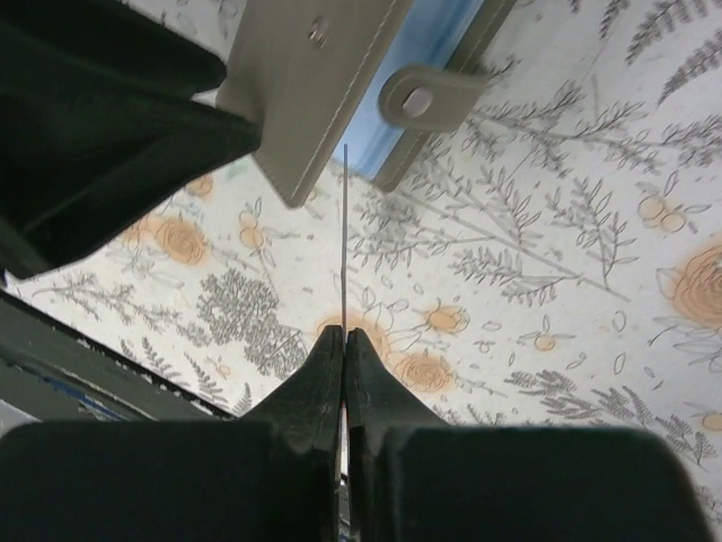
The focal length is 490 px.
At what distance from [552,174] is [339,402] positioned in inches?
5.71

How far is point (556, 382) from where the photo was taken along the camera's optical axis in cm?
24.4

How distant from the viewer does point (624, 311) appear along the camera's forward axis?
0.707ft

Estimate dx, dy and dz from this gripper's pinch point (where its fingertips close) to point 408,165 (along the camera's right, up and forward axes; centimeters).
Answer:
(2.4, 6.3, 5.3)

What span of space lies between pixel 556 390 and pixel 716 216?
10.7 centimetres

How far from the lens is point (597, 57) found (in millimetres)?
169

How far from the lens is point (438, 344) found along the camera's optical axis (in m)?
0.25

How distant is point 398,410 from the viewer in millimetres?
83

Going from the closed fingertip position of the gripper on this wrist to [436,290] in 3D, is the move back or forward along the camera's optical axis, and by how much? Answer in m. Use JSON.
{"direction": "forward", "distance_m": 0.086}

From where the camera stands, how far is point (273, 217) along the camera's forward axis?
0.775 feet

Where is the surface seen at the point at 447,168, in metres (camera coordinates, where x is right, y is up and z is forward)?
(0.035, 0.042, 0.203)

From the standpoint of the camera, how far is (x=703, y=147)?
0.17 m

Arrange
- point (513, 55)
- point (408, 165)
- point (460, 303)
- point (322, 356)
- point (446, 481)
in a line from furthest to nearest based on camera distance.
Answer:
1. point (460, 303)
2. point (408, 165)
3. point (513, 55)
4. point (322, 356)
5. point (446, 481)

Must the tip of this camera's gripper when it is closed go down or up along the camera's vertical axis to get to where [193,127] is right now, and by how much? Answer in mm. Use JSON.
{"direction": "up", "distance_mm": 64}

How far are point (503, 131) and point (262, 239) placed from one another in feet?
0.41

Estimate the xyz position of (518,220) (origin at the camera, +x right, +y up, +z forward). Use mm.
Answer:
(66, 21, 206)

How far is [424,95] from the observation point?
151mm

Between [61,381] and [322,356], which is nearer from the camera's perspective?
[322,356]

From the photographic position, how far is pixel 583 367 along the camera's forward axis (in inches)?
9.29

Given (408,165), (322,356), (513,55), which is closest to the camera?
(322,356)

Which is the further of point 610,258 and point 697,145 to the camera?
point 610,258

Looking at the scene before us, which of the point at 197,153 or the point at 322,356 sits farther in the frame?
the point at 197,153

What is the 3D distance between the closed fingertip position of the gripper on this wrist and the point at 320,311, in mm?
110

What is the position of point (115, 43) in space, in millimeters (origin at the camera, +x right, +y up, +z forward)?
(-77, 72, 151)

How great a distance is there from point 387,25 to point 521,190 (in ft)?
0.32

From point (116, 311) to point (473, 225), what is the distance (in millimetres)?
224
